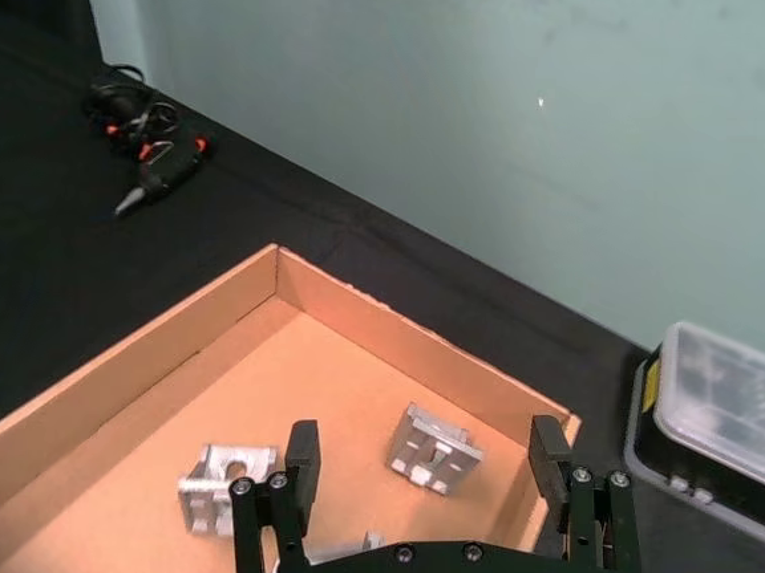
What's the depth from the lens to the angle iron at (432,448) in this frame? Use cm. 23.8 centimetres
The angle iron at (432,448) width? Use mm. 40 millimetres
